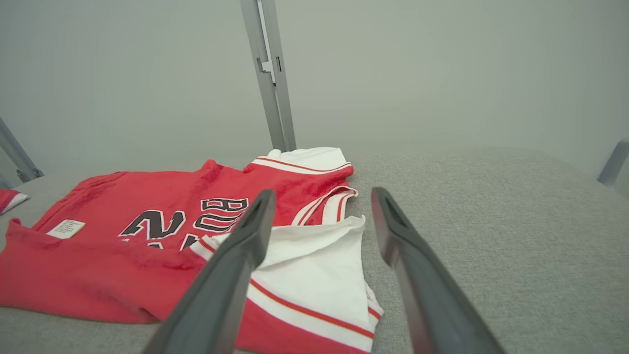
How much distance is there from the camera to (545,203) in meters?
0.264

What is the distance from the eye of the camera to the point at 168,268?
0.224m

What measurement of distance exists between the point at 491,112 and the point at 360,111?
0.330m

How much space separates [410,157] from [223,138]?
57.4cm

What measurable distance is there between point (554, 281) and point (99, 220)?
1.583 ft

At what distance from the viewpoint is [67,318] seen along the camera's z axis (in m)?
0.197

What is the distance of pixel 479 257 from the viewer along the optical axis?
0.210 m

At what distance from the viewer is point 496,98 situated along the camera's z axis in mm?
592

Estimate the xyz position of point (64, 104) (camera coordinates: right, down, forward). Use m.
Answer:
(-0.812, -0.233, 0.752)

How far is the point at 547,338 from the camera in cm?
15.2

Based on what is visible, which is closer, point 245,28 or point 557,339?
point 557,339

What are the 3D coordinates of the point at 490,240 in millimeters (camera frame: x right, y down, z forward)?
(165, 60, 226)

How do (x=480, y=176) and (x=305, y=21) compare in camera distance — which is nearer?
(x=480, y=176)

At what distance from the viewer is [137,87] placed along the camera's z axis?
0.696 m

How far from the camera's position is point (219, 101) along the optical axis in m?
0.689

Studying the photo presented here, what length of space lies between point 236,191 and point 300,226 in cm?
13.6

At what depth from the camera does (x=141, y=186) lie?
0.370m

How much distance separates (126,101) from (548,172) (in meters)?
0.999

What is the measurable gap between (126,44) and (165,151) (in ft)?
1.048

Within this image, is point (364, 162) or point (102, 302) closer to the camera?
point (102, 302)

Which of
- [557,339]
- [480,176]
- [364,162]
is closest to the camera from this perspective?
[557,339]

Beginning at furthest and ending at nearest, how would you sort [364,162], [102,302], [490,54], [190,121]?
[190,121] → [490,54] → [364,162] → [102,302]

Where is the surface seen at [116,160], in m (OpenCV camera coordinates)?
(-0.705, -0.056, 0.847)
